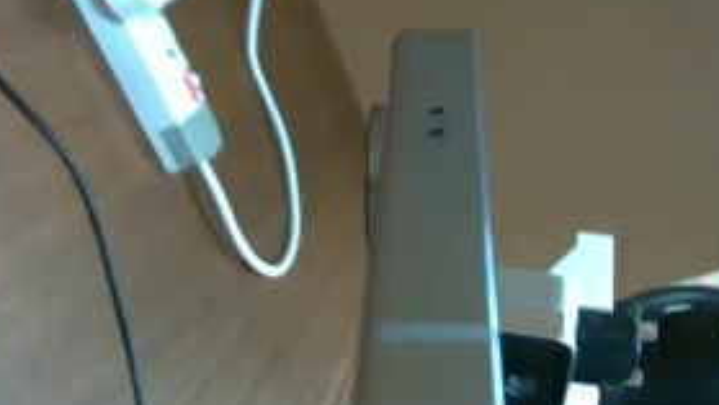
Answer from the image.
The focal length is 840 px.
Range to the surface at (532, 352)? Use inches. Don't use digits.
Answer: eight inches
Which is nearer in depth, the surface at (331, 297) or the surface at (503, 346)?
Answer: the surface at (503, 346)
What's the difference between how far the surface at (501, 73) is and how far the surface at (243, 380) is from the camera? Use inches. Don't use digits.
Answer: thirteen inches
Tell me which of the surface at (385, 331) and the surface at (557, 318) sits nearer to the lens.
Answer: the surface at (385, 331)
